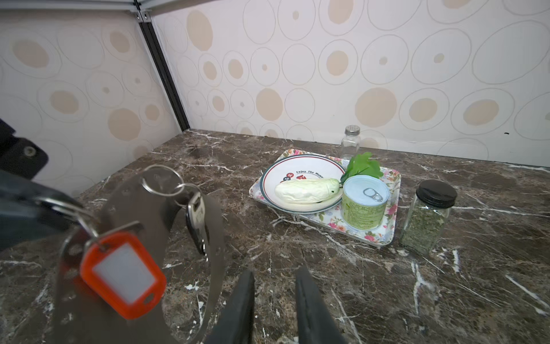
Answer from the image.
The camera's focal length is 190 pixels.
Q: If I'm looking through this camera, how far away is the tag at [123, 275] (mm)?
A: It's roughly 85 mm from the lens.
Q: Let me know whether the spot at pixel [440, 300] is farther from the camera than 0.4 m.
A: No
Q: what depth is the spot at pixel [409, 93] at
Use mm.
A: Looks like 489 mm.
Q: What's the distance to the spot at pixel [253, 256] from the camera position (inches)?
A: It's about 13 in away.
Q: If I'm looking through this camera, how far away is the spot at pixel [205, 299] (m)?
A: 0.29 m from the camera.
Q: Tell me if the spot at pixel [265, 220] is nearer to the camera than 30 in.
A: Yes
